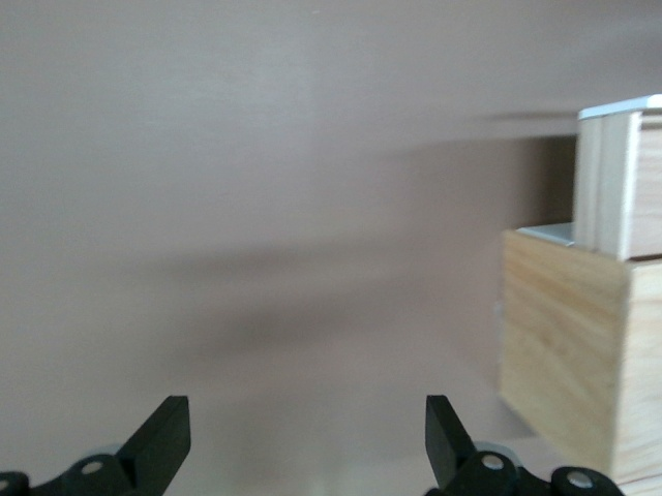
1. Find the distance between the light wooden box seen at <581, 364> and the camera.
~44.7 centimeters
